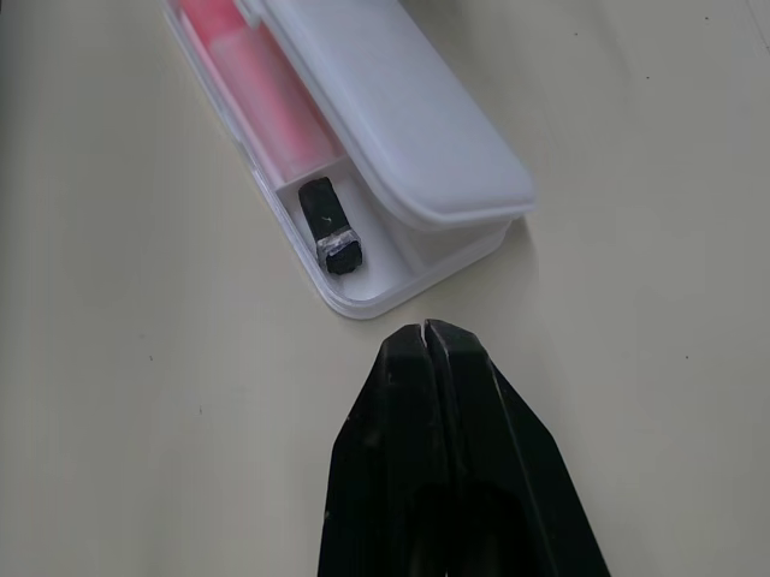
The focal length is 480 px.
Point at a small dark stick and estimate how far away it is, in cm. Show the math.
Pixel: (331, 224)
Edge pixels: (316, 180), (345, 273)
Apparent size = sqrt((345 - 316)^2 + (273 - 180)^2) = 97 px
True size ≈ 4.0 cm
Depth = focal length * true size / apparent size = 480 * 4.0 / 97 = 19.8 cm
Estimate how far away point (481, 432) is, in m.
0.063
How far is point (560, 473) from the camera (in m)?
0.062
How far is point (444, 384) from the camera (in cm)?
7.2
